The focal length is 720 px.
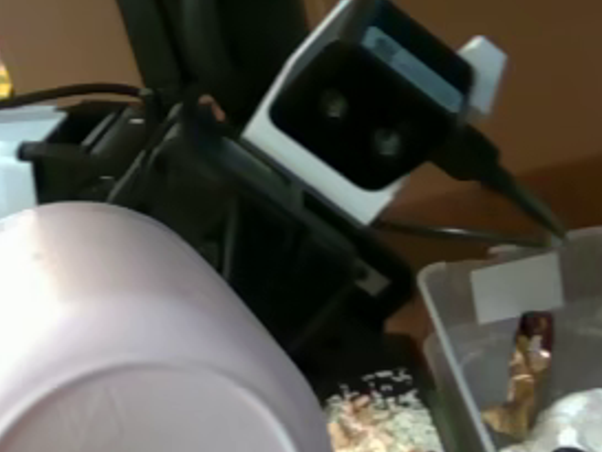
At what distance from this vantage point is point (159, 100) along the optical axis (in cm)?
29.7

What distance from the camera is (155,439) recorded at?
89 mm

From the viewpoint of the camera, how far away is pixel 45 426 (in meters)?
0.084

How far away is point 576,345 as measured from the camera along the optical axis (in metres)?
0.726

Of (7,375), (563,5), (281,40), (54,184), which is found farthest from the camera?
(563,5)

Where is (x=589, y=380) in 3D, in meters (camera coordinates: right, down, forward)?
(0.253, 0.138, 0.684)

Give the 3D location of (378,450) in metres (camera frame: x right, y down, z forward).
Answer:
(0.066, 0.202, 0.661)

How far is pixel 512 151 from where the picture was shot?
1.034 m

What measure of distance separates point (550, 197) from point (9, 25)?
727 millimetres

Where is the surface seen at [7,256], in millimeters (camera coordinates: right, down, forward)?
(-51, 5, 118)

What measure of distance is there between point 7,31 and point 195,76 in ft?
2.255

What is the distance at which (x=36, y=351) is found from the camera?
86 mm

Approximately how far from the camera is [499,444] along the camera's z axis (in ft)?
2.011

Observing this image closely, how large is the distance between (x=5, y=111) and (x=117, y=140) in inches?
3.04

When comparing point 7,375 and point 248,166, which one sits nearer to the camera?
point 7,375

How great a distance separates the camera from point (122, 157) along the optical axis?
0.996 feet

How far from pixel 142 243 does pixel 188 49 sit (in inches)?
6.49

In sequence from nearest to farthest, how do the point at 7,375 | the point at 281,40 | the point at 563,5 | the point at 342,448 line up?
the point at 7,375 → the point at 281,40 → the point at 342,448 → the point at 563,5

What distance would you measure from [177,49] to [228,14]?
26mm

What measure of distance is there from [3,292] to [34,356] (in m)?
0.023

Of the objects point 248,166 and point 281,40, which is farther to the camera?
point 281,40

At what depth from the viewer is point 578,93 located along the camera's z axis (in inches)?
39.40

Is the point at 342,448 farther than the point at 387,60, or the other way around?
the point at 342,448
